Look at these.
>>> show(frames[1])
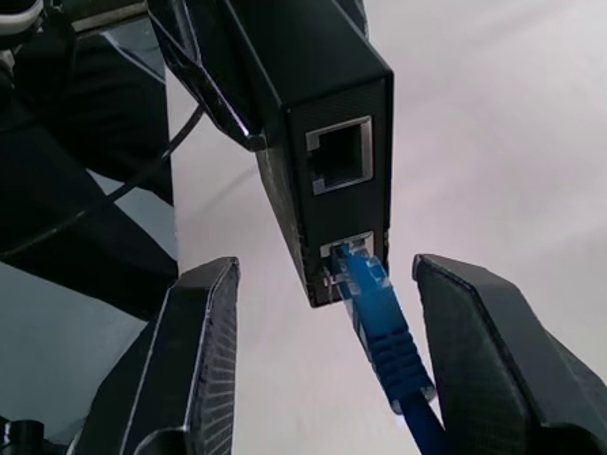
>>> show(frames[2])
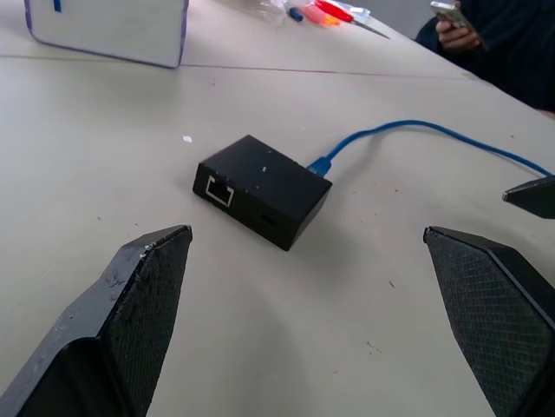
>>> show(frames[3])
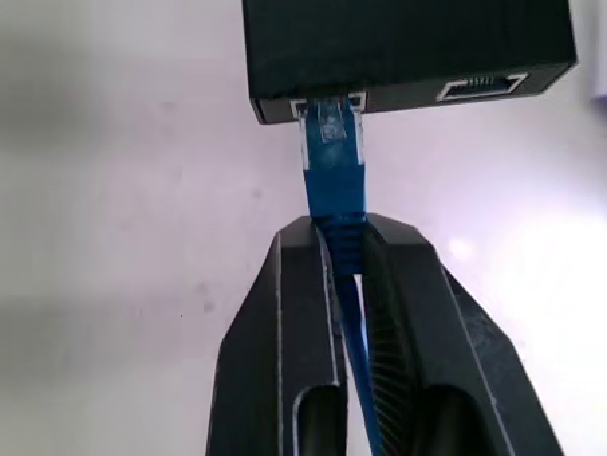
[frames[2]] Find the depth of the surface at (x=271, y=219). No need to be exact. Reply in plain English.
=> The camera is 0.15 m from the surface at (x=271, y=219).
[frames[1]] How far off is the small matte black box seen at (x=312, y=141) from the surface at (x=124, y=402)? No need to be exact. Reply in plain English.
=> About 0.05 m apart.
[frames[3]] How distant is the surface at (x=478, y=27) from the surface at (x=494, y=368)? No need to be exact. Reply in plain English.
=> roughly 0.05 m
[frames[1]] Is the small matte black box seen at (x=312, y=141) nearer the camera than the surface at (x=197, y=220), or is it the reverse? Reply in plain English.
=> Going with the small matte black box seen at (x=312, y=141).
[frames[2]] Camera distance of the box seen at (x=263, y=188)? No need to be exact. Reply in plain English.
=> I'd estimate 0.16 m.
